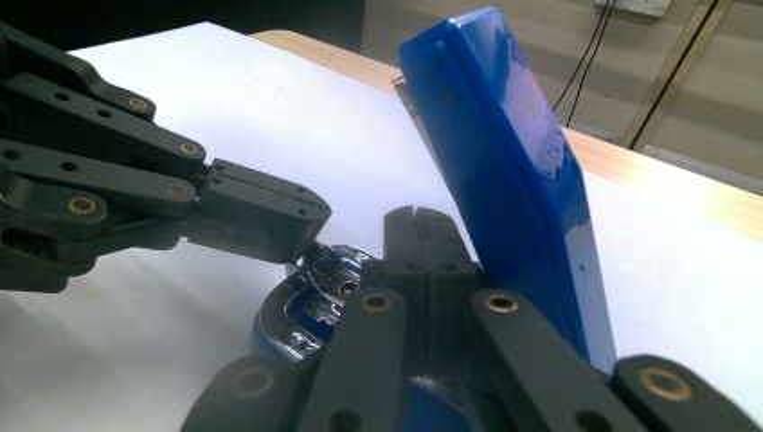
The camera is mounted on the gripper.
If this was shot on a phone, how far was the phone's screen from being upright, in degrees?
41 degrees
